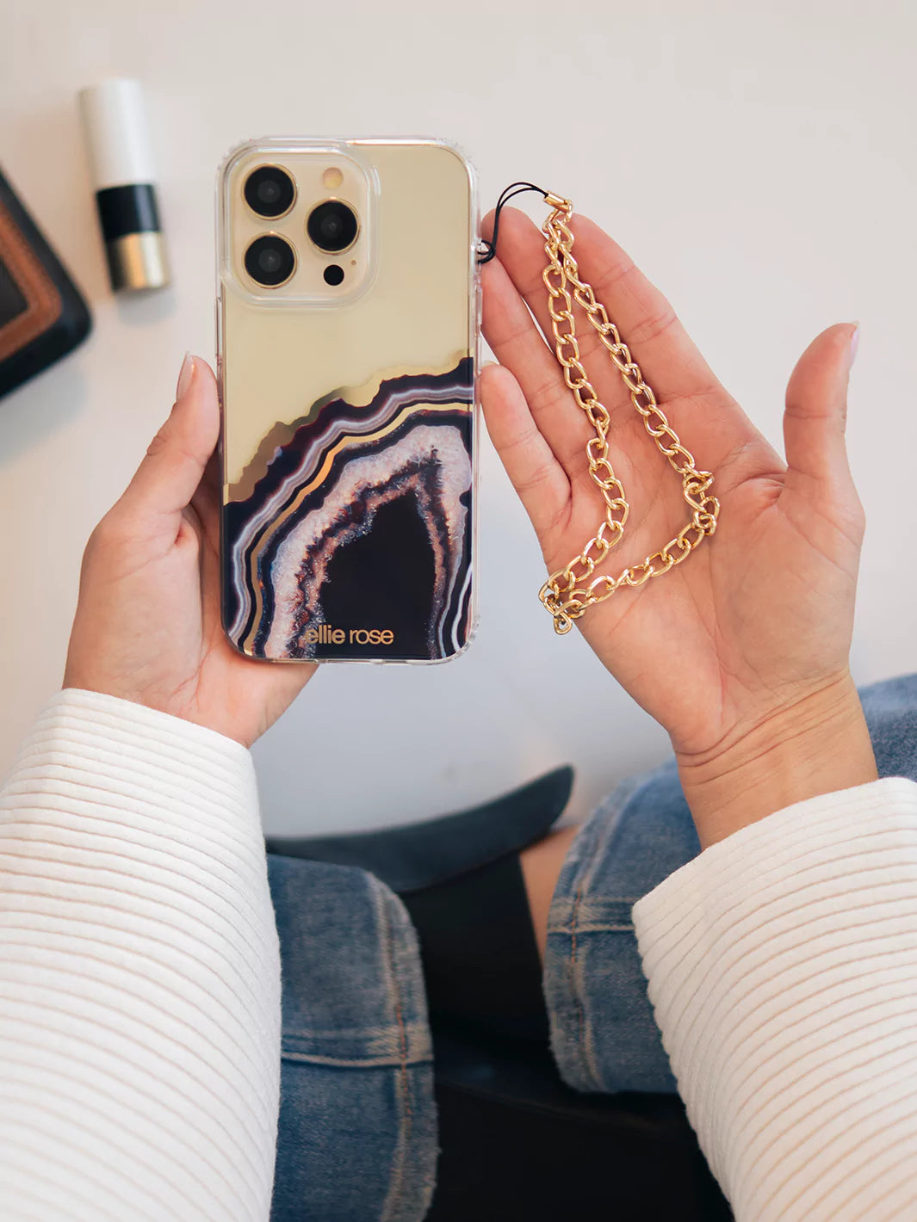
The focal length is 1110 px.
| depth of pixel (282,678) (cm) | 34 |
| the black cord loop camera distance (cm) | 32 |
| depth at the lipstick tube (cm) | 39 |
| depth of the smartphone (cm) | 32 |
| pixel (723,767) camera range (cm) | 32 |
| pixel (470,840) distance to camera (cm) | 41 |
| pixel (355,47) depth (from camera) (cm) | 40 |
